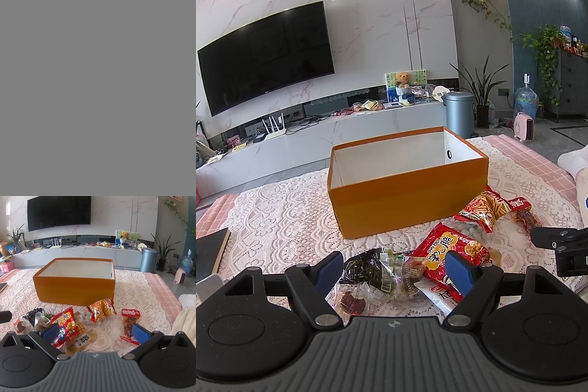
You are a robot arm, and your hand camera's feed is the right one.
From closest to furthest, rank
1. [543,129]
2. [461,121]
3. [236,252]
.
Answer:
[236,252]
[461,121]
[543,129]

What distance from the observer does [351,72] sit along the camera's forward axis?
1705mm

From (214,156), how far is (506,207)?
2.288 meters

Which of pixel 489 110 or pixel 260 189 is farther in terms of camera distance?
pixel 489 110

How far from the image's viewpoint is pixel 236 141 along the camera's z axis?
170.2 cm

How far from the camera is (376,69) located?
174.4 centimetres

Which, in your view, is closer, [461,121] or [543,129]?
[461,121]

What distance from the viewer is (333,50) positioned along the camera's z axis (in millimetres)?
1551

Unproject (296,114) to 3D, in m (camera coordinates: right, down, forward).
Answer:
(-0.841, -0.729, 1.777)

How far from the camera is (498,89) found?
2.095 meters

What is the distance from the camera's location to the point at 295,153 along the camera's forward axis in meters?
1.711

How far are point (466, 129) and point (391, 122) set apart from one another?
0.629m

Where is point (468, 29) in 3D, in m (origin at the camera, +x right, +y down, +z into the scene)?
(0.748, -1.652, 1.667)

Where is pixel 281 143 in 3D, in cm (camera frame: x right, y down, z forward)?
(-89.6, -42.8, 163.6)

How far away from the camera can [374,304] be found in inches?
11.74

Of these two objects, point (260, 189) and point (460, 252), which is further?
point (260, 189)

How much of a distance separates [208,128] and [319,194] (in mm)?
1948

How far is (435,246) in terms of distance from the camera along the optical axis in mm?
322

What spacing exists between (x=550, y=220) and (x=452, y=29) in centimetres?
209.1

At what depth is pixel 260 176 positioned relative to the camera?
5.627 feet

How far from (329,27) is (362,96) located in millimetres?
730

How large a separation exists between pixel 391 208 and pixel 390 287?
0.138m

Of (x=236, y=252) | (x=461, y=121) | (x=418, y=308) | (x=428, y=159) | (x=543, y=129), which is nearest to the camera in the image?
(x=418, y=308)
